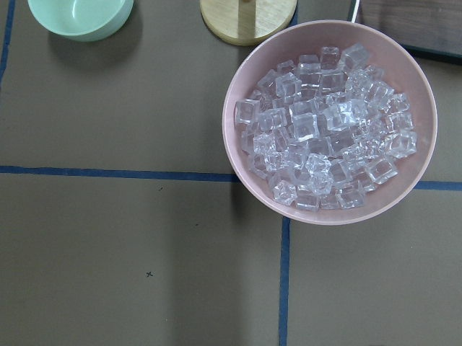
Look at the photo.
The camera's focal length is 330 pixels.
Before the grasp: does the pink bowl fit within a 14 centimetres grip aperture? no
